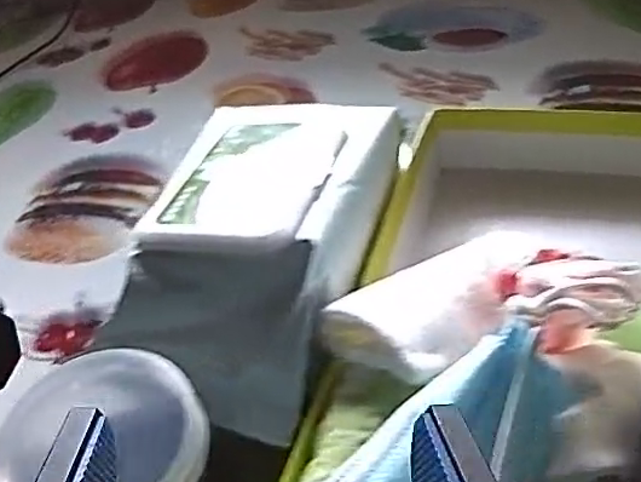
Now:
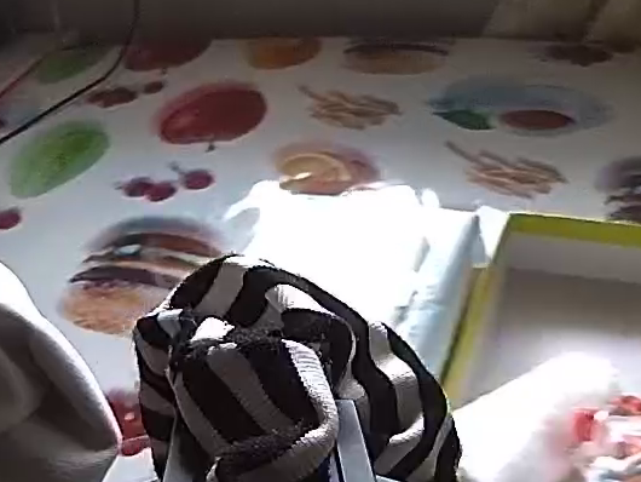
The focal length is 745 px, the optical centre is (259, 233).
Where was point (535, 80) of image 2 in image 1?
[469, 3]
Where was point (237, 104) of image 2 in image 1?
[179, 50]
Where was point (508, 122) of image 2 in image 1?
[442, 41]
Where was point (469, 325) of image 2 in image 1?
[394, 211]
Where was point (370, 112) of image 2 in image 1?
[307, 44]
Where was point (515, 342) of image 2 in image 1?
[446, 230]
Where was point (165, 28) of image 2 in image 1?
out of view
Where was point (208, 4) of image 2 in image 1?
out of view
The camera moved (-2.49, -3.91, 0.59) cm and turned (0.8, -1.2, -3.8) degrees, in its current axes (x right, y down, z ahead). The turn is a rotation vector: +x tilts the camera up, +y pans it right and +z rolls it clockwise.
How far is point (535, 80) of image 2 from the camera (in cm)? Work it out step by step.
Match in image 1: (469, 3)
Lens distortion: too large to triangulate
Depth ≈ 50.8 cm
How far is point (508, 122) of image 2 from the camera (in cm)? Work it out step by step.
Match in image 1: (442, 41)
Lens distortion: too large to triangulate
Depth ≈ 47.2 cm
